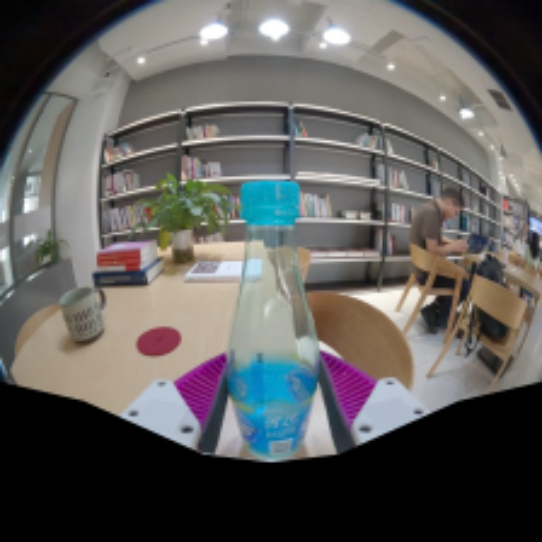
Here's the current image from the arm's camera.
<question>Tell which is farther away: the surface at 306,444 or the surface at 124,395.</question>
<answer>the surface at 124,395</answer>
<question>Tell which is farther away: the surface at 139,301 or the surface at 359,156.</question>
<answer>the surface at 359,156</answer>
<question>Depth to the surface at 390,223, please.</question>
<answer>around 2.07 meters</answer>
<question>Q: distance between the surface at 139,301 and the surface at 306,444?</question>
<answer>around 0.51 meters</answer>
<question>What's the distance from my viewpoint to the surface at 335,148?</question>
<answer>around 2.02 meters</answer>
<question>What distance separates the surface at 335,148 from the surface at 274,173?</question>
<answer>around 0.76 meters</answer>
